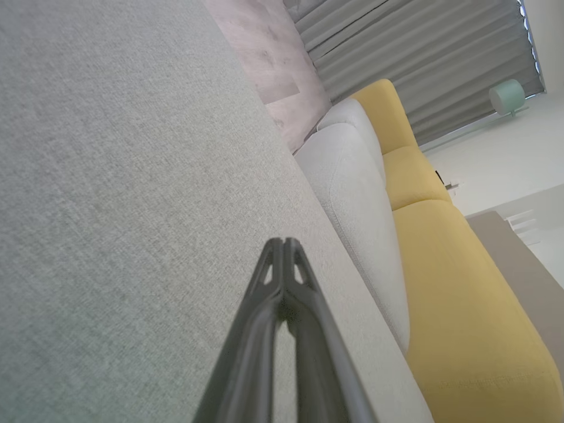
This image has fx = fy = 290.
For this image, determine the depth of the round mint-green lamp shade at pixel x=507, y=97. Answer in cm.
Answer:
257.5
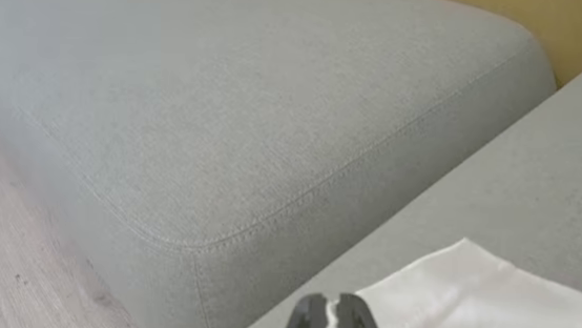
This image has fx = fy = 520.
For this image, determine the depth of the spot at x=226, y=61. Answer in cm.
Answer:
64.4
